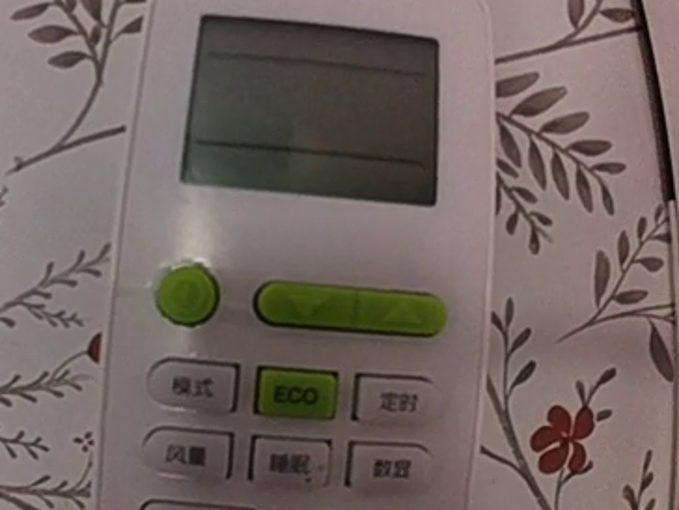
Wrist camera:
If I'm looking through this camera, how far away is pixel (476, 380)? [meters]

Around 0.088 m

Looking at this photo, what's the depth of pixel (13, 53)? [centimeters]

Around 10.0 cm

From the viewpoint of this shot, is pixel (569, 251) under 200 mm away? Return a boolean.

True

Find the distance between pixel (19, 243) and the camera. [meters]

Around 0.097 m

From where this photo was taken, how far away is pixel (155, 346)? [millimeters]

Around 83 mm

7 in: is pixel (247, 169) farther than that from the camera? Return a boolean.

False

